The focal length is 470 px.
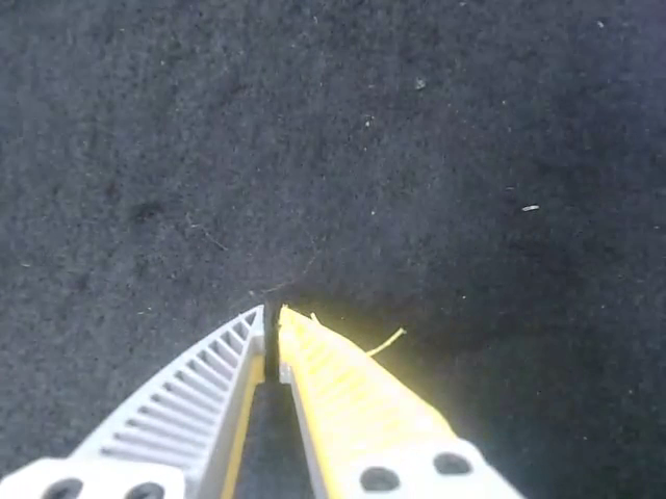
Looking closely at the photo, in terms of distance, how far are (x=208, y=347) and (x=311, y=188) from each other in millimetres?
57

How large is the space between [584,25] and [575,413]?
11.7cm

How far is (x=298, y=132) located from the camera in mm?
145

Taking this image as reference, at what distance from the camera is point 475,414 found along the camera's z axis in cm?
13.8

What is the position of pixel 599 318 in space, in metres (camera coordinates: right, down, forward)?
(0.081, 0.022, 0.139)

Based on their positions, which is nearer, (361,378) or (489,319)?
(361,378)

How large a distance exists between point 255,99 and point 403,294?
0.07 m

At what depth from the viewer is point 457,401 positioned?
0.14m

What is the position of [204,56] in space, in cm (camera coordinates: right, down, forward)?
(-3.6, -5.8, 14.7)

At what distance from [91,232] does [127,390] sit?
0.05 metres

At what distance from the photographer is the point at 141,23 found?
0.15 metres

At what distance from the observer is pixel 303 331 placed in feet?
0.38

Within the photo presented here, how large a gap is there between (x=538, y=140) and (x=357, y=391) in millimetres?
97

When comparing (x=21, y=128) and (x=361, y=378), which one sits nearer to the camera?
(x=361, y=378)

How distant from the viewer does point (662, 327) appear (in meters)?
0.14

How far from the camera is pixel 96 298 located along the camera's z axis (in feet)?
0.47

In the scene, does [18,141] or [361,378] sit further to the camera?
[18,141]

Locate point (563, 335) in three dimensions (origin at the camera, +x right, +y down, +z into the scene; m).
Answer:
(0.071, 0.027, 0.139)

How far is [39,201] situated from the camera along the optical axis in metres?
0.14

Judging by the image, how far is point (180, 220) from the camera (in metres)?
0.14

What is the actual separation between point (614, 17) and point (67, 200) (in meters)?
0.18
